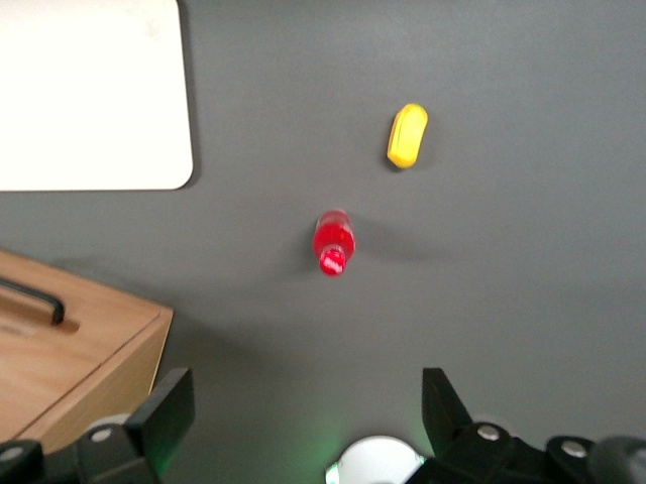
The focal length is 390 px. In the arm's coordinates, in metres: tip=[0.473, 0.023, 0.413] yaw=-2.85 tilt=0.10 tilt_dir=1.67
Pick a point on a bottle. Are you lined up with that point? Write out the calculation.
Bottle: pixel (333, 244)
Spot straight below the gripper: (325, 229)
Gap right in the image ~ 0.009 m
Gap up in the image ~ -0.010 m
Image right, in the arm's axes = (cos(yaw), sin(yaw)) = (cos(-2.85), sin(-2.85)) = (-0.958, -0.287)
Image up, in the arm's axes = (-sin(yaw), cos(yaw)) = (0.287, -0.958)
Move = gap right * image right + gap up * image up = 0.009 * (-0.958, -0.287) + (-0.010) * (0.287, -0.958) = (-0.011, 0.007) m
Target = tip + move = (0.473, 0.023) + (-0.011, 0.007) = (0.462, 0.030) m
Length of the move = sqrt((-0.011)**2 + 0.007**2) = 0.013 m
Lined up (within 0.02 m)? 0.013 < 0.02, so yes
